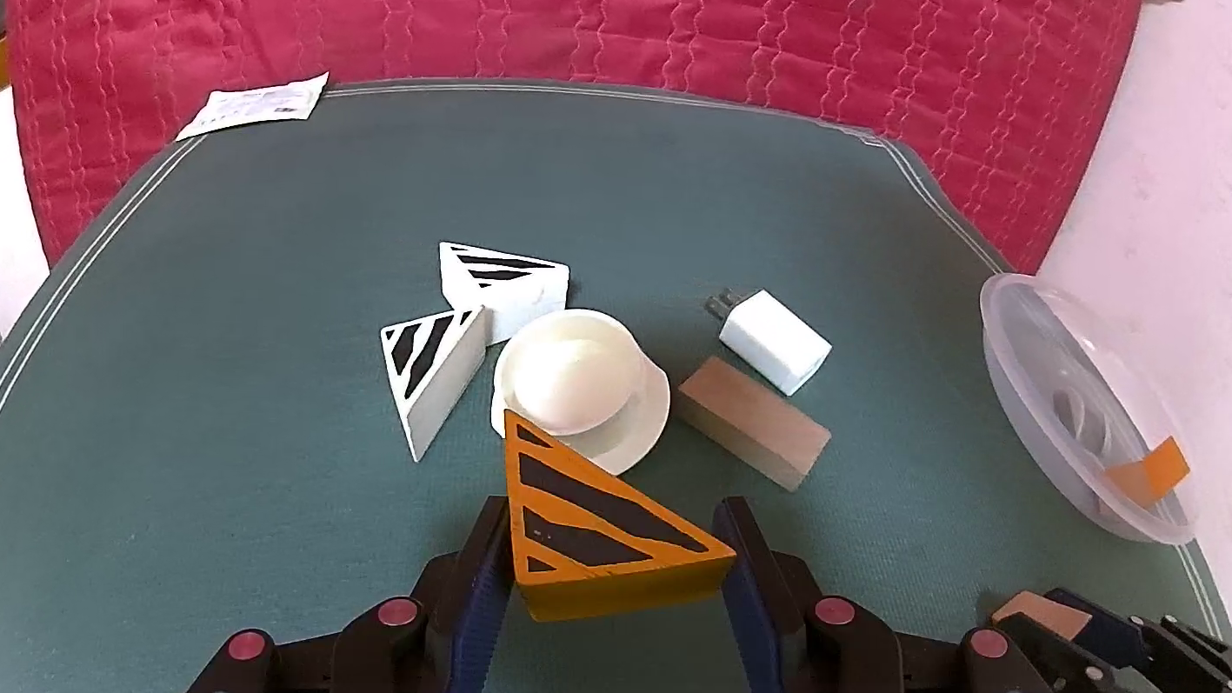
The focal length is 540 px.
What is the maximum extent of the long wooden block at (755,423)? -> ~58 mm
How far is the paper slip at (281,101) located from the long wooden block at (755,423)? -> ~507 mm
Can you tell how far the long wooden block at (755,423) is from the camera? -> ~199 mm
What is the distance between the camera and the orange triangular block at (596,549)? -> ~98 mm
